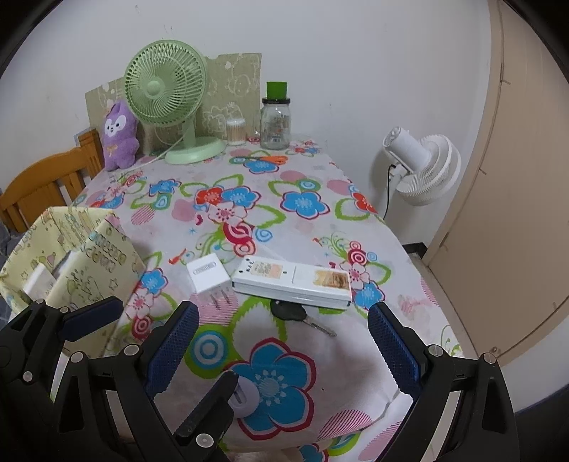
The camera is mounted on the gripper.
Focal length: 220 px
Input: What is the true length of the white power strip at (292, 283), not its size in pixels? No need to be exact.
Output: 12 centimeters
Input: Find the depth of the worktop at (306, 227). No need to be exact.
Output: 32 centimeters
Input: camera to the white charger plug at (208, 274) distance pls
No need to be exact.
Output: 22 centimeters
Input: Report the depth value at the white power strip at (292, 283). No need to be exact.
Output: 21 centimeters
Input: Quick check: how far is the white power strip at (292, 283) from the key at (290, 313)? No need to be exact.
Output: 3 centimeters
